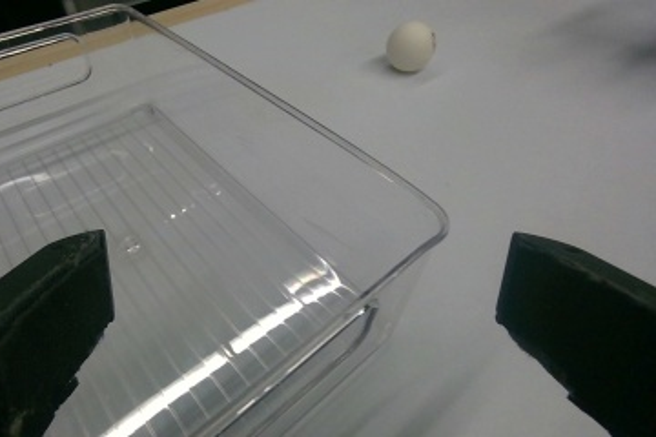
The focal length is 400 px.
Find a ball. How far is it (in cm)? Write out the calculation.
Position in the image: (410, 48)
Endpoints: (386, 43), (433, 50)
Apparent size = √((433 − 386)² + (50 − 43)²) = 48 px
Actual size ≈ 3.9 cm
Depth = focal length × actual size / apparent size = 400 × 3.9 / 48 = 32.5 cm
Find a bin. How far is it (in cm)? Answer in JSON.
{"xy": [157, 226], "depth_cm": 23.9}
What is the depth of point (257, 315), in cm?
19.8
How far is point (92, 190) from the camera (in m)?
0.26
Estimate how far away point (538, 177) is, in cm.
26.5
